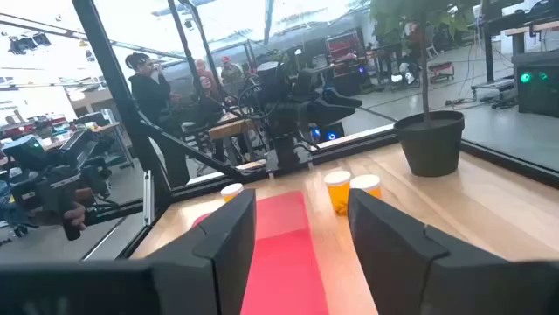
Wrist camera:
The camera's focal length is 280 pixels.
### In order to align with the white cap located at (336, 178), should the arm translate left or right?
right

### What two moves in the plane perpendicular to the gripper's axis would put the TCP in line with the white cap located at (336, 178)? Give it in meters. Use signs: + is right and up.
[0.086, -0.148]

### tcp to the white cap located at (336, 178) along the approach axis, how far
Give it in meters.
0.340

